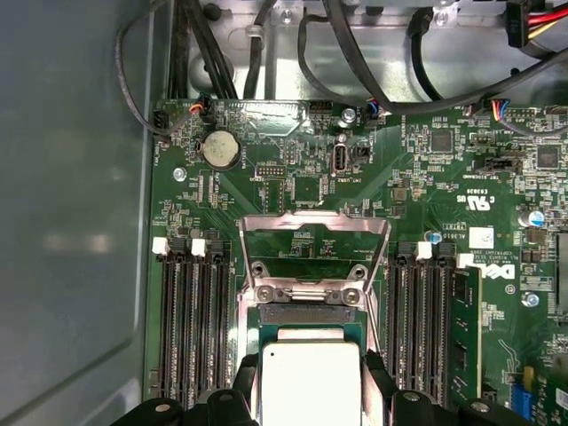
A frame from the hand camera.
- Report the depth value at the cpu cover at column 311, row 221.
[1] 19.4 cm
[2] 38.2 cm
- [1] 19.4 cm
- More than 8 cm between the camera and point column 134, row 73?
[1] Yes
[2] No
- [1] Yes
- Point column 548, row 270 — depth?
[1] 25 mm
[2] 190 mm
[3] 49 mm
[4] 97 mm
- [2] 190 mm
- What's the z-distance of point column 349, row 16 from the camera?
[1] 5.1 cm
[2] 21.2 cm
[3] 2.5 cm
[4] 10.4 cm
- [2] 21.2 cm
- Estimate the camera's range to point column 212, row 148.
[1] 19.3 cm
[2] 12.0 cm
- [1] 19.3 cm
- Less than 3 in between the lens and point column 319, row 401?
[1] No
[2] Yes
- [1] No
